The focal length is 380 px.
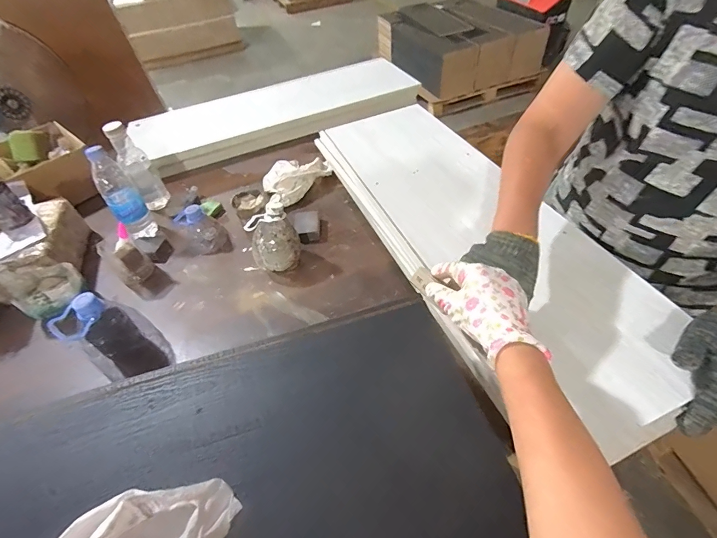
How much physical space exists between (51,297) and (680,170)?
1.038 metres

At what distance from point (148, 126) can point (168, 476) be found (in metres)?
1.063

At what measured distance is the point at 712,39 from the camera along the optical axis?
42.2cm

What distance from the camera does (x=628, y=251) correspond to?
607 mm

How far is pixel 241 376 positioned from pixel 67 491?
7.55 inches

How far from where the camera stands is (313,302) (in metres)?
0.696

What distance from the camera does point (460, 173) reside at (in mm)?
805

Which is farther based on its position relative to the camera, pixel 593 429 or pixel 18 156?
pixel 18 156

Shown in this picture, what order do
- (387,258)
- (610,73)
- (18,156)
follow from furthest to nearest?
(18,156) > (387,258) > (610,73)

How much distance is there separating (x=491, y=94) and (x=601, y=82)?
2.367 metres

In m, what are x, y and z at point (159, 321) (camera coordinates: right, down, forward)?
(-0.359, 0.093, 0.688)

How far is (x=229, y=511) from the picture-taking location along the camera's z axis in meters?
0.351

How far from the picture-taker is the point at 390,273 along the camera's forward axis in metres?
0.708

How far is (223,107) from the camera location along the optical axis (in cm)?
116.2

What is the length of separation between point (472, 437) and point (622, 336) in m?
0.257

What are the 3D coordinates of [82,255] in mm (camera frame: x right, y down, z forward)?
(-602, -31, 829)

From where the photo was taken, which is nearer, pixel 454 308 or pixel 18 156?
pixel 454 308

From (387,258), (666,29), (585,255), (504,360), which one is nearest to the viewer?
(504,360)

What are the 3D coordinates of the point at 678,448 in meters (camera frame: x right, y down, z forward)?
(0.942, 0.526, 1.115)

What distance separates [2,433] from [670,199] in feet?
2.921

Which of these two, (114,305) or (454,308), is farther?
(114,305)

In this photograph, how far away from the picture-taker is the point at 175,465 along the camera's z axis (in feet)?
1.287

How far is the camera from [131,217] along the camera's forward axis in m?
0.828
